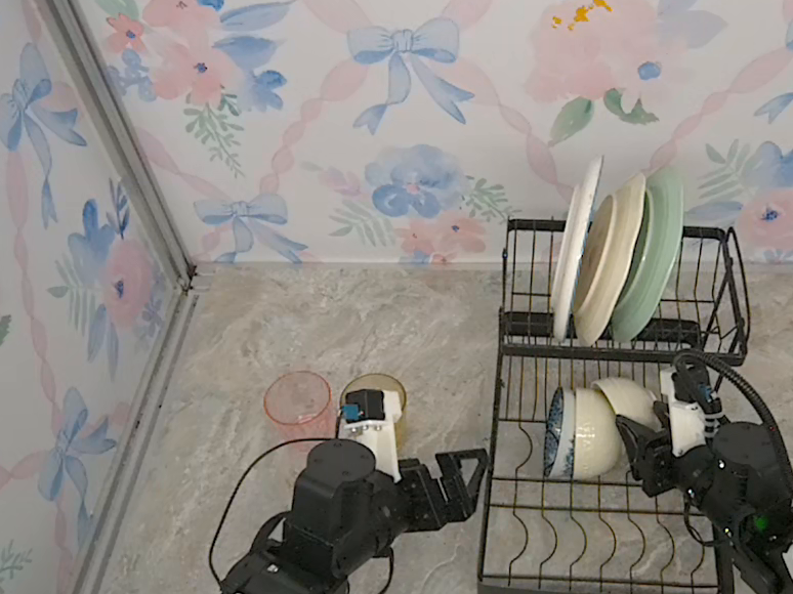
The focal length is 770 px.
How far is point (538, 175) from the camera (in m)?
1.135
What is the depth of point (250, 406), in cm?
105.6
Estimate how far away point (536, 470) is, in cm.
98.8
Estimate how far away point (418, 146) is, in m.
1.096
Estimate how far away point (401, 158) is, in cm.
111.0
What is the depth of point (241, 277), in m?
1.223
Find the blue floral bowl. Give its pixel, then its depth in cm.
(558, 447), 90.6 cm
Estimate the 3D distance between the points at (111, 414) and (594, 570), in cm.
69.6
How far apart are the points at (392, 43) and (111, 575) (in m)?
0.743
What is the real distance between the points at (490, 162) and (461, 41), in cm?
18.4
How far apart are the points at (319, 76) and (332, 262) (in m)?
0.326
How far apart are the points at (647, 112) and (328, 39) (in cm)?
43.5
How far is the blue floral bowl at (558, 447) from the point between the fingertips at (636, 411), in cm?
10.3
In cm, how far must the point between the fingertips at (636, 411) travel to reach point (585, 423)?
6.5
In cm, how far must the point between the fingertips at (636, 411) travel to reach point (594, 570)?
19.5
